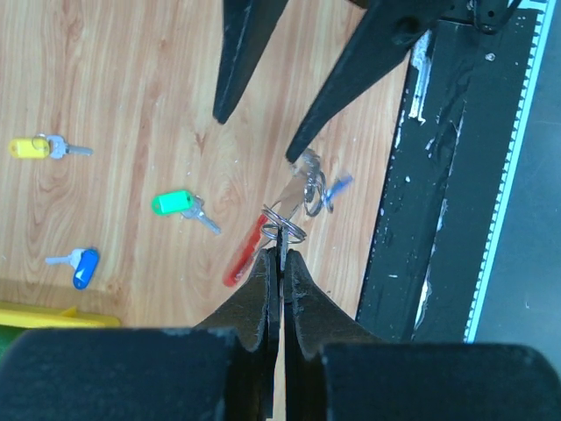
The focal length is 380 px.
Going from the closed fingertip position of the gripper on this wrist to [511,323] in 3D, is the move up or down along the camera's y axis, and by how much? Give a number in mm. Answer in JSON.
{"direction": "down", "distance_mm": 105}

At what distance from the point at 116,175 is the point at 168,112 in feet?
0.30

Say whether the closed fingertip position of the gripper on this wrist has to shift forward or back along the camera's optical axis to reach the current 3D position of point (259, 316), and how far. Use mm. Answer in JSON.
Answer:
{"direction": "back", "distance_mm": 64}

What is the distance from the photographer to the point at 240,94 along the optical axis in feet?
0.59

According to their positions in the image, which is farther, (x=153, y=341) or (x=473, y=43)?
(x=473, y=43)

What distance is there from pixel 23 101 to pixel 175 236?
0.23 metres

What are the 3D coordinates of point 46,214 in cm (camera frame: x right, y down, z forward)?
(-26.6, 0.5, 43.1)

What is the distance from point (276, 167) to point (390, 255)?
0.16 metres

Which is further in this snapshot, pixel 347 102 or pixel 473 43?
pixel 473 43

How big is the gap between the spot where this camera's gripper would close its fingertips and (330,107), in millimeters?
64

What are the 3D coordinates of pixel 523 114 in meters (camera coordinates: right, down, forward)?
(0.255, -0.100, 0.391)

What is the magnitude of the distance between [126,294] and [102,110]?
0.21 m

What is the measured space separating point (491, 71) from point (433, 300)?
0.815 feet

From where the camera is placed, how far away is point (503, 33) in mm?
384

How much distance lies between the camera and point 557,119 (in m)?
0.39

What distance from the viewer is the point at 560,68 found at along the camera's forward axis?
0.39m

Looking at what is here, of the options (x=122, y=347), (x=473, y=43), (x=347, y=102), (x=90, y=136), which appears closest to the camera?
(x=122, y=347)

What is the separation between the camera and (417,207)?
0.41 m

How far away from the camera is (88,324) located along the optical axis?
0.37 meters

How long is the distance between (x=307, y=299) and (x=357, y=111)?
13.44 inches

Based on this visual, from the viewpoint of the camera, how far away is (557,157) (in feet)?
1.29

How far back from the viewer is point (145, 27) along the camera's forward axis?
0.41 meters

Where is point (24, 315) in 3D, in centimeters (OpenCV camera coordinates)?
(-25.7, 10.5, 37.8)

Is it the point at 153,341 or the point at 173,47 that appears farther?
the point at 173,47

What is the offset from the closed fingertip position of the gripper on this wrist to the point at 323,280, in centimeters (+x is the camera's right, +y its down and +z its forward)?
(4.7, 5.9, 27.1)

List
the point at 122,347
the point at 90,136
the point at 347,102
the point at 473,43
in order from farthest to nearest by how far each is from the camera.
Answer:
the point at 90,136 > the point at 473,43 > the point at 347,102 > the point at 122,347

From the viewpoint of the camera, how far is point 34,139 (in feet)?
1.38
